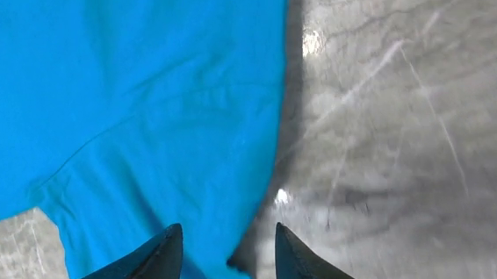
Fingertips: closer than 17 centimeters to the teal cloth seen at column 116, row 104? Answer yes or no.
Yes.
